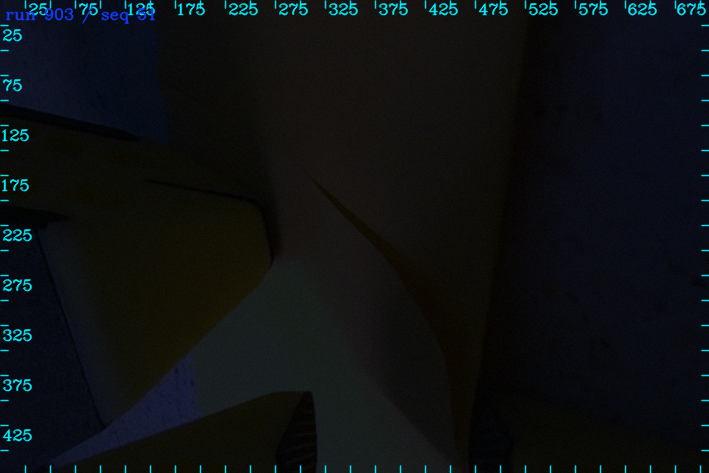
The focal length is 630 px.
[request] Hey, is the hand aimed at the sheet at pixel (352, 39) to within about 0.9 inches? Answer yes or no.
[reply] No.
